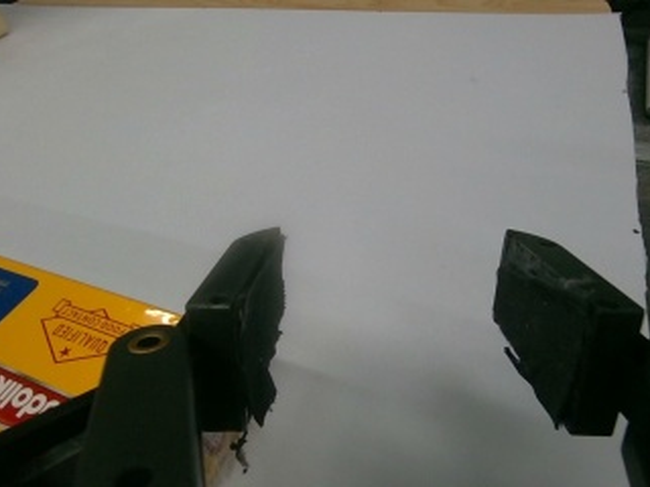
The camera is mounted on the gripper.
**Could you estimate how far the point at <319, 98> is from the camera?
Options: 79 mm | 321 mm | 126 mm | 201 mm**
321 mm

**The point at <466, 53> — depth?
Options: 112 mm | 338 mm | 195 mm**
338 mm

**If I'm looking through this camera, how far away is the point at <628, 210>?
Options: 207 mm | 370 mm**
207 mm

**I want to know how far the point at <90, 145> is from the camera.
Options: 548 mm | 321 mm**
321 mm

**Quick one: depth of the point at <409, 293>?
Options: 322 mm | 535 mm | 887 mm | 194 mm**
194 mm

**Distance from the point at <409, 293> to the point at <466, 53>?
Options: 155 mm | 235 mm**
235 mm

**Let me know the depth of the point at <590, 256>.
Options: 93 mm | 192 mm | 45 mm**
192 mm

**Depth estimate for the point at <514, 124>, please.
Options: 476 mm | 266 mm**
266 mm

